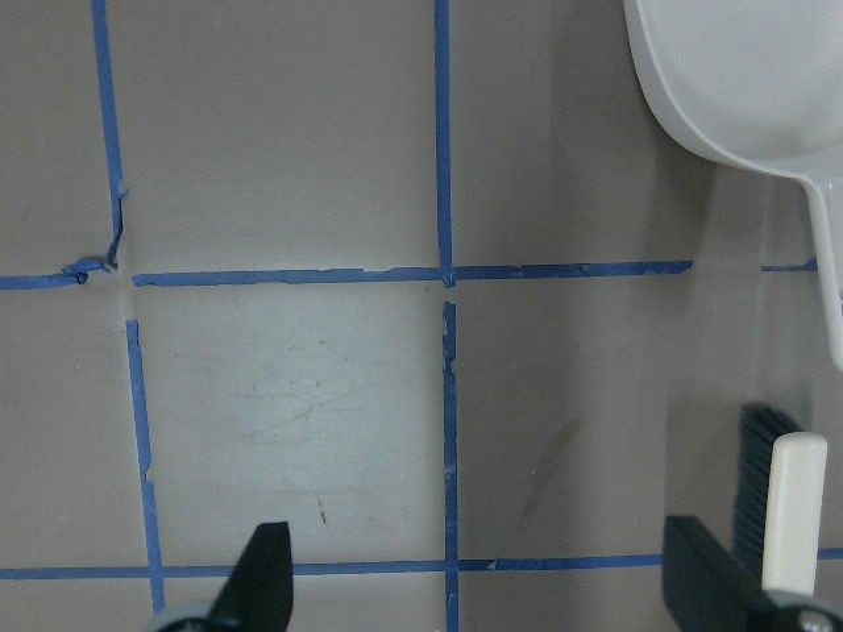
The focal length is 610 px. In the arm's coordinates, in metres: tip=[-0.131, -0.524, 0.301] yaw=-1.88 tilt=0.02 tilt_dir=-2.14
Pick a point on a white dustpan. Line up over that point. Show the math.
White dustpan: pixel (742, 75)
Where the gripper would land: (438, 346)
Error right in the picture ≈ 0.221 m
Error up in the picture ≈ 0.192 m
Picture right, in the arm's axes = (cos(yaw), sin(yaw)) = (cos(-1.88), sin(-1.88)) = (-0.304, -0.953)
Picture up, in the arm's axes = (-sin(yaw), cos(yaw)) = (0.953, -0.304)
Move = error right × picture right + error up × picture up = 0.221 × (-0.304, -0.953) + 0.192 × (0.953, -0.304) = (0.116, -0.269) m
Target = tip + move = (-0.131, -0.524) + (0.116, -0.269) = (-0.015, -0.793) m
Distance to move = √(0.116² + (-0.269)²) = 0.293 m
Already lined up (within 0.02 m)? 0.293 ≥ 0.02, so no
